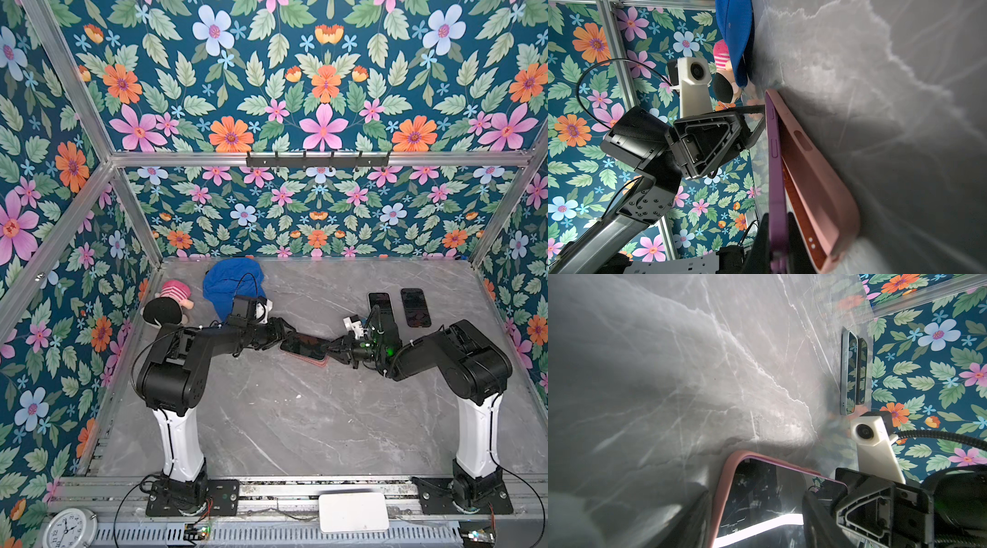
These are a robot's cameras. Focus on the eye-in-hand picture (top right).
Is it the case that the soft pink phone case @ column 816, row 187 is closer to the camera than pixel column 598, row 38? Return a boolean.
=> true
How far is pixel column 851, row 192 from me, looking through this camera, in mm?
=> Around 81 mm.
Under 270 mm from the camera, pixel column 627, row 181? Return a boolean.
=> false
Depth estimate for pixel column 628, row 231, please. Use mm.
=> 240 mm.
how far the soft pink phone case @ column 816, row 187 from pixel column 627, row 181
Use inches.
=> About 32.5 in.
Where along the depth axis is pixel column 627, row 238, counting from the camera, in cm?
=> The depth is 24.5 cm.
